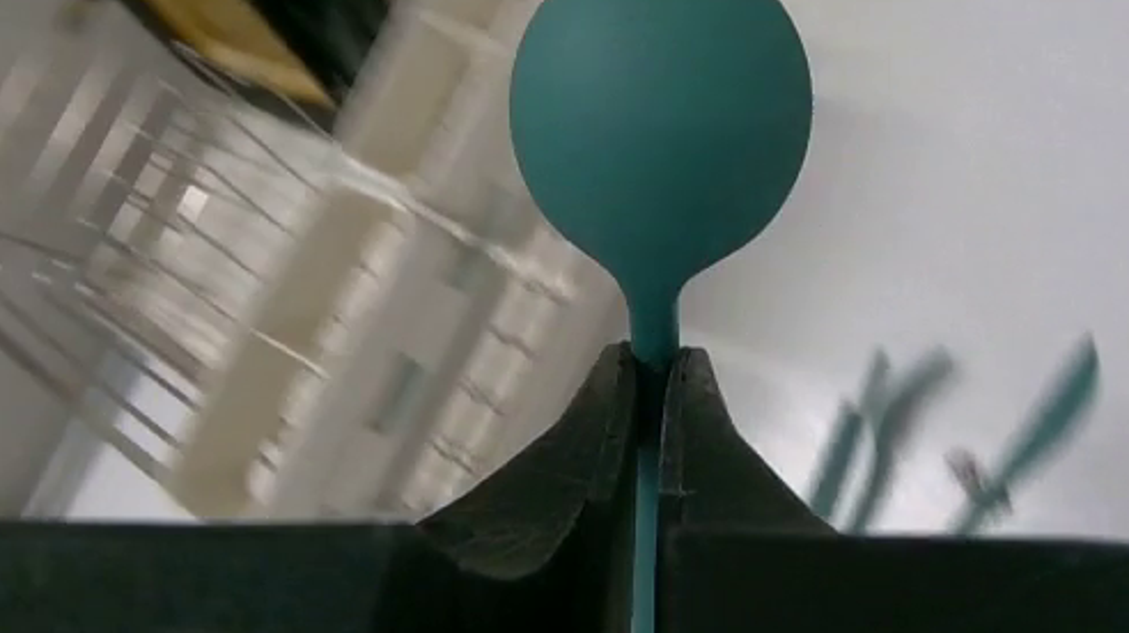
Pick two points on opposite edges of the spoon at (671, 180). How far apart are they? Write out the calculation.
True span: about 3.9 cm
Endpoints: (510, 90), (760, 230)
Span in the image = sqrt((760 - 510)^2 + (230 - 90)^2) = 287 px
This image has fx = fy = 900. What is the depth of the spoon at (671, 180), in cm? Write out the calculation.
Depth = focal length * true span / span in the image = 900 * 3.9 / 287 = 12.2 cm
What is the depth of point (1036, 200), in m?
0.397
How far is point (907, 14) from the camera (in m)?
0.458
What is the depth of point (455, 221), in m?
0.331
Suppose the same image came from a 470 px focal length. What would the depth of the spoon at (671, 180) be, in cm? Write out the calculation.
Depth = focal length * true span / span in the image = 470 * 3.9 / 287 = 6.4 cm
